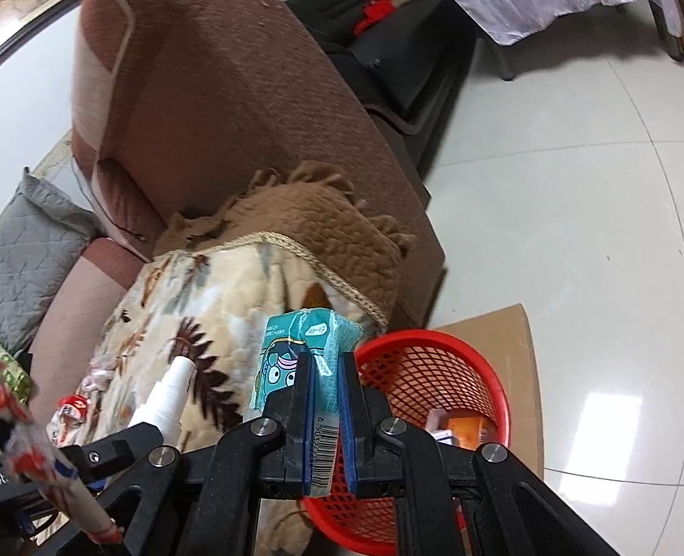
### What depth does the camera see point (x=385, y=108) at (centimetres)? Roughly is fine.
79

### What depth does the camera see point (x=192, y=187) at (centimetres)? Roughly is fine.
63

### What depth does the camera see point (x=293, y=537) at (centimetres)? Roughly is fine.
32

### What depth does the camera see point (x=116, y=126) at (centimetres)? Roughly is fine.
54

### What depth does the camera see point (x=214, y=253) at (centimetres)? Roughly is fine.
45

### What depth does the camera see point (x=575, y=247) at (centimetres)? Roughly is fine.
56

